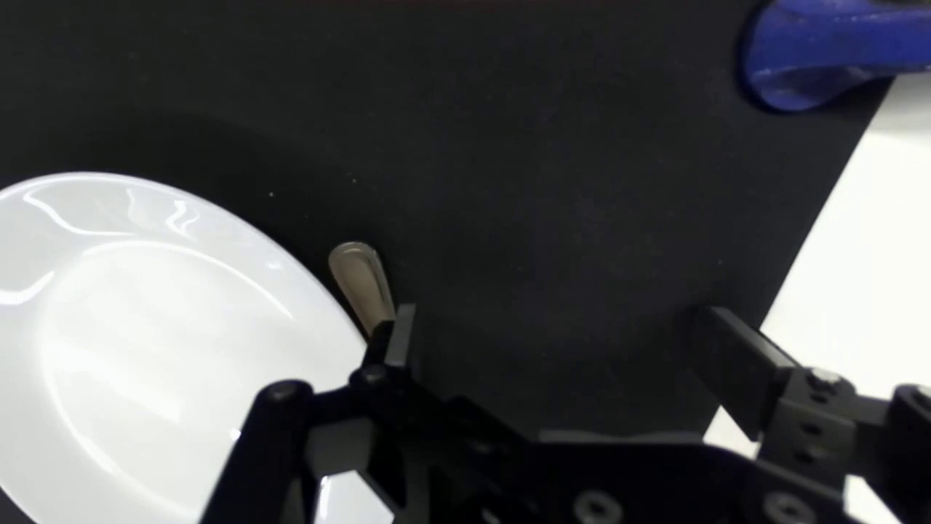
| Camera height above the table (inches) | 6.0 |
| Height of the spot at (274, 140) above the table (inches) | 0.0 |
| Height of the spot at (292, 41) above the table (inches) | 0.0 |
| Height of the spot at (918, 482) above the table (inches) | 2.4 |
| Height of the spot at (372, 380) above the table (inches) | 2.4 |
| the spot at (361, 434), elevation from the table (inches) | 2.7 |
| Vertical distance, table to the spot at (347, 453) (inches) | 2.8 |
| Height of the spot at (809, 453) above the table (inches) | 3.0 |
